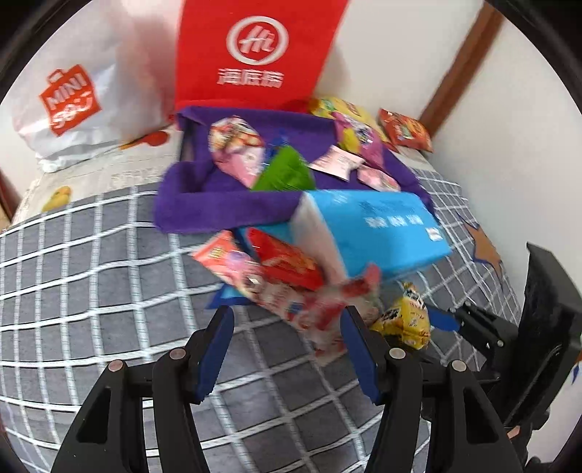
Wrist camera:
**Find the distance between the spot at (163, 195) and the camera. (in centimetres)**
around 17.3cm

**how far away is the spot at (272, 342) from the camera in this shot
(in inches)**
around 6.4in

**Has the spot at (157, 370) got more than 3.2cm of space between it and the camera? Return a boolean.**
true

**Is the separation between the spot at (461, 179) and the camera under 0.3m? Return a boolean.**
false

